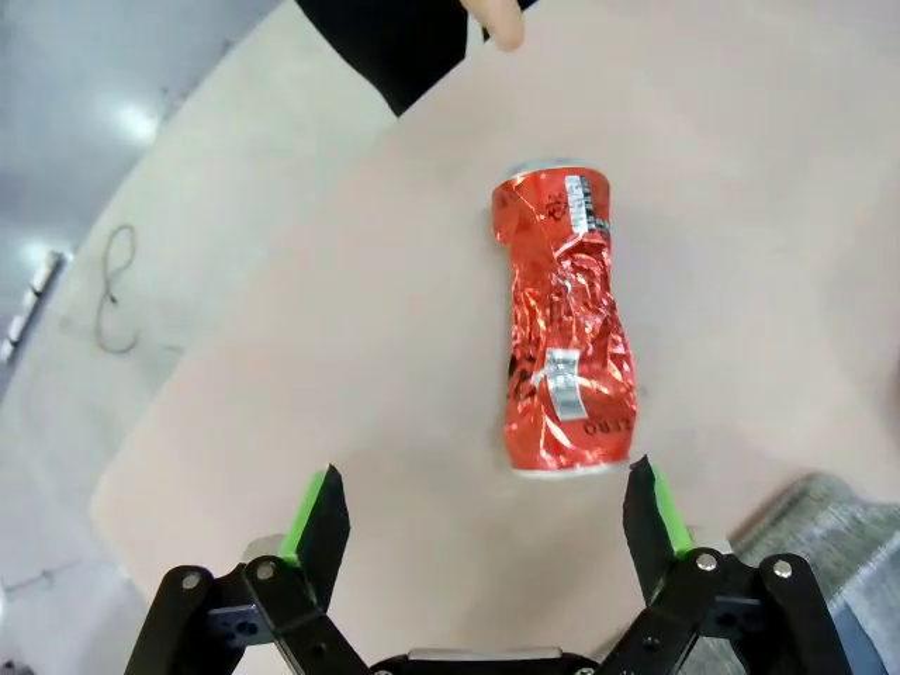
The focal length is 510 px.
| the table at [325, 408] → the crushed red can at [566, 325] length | 13cm |
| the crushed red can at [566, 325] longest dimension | 12cm |
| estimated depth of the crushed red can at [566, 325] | 20cm |
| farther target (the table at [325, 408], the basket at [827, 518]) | The table |
